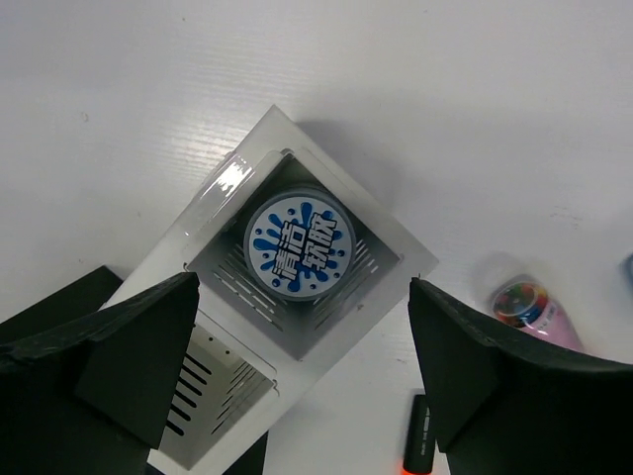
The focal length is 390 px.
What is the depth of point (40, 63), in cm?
28.3
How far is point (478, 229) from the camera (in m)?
0.316
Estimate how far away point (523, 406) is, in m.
0.066
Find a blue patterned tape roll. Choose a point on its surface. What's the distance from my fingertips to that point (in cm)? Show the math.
Where the fingertips would meet: pixel (300, 284), depth ~ 14.9 cm
Blue patterned tape roll: pixel (300, 243), depth ~ 22.0 cm
Forward = object depth - fingertip depth = 22.0 - 14.9 = 7.1 cm
Right of the fingertips ~ -0.3 cm
Down from the fingertips ~ -1.5 cm
Straight-line distance = sqrt(forward**2 + right**2 + down**2) = sqrt(7.1**2 + (-0.3)**2 + (-1.5)**2) = 7.3 cm
